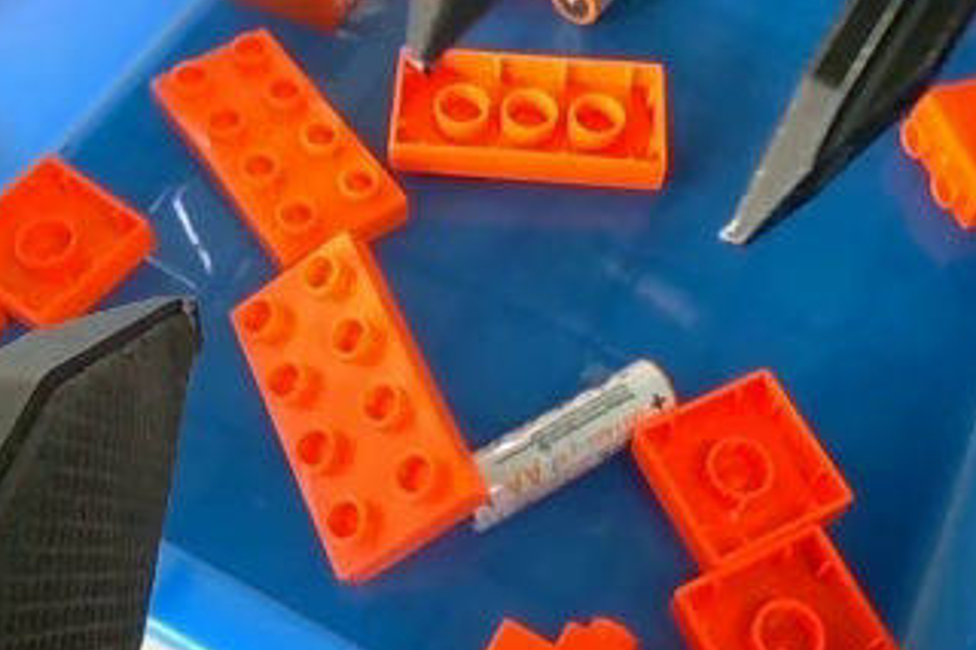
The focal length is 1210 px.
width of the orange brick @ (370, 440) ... 1.1 inches
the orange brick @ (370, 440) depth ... 8.6 inches
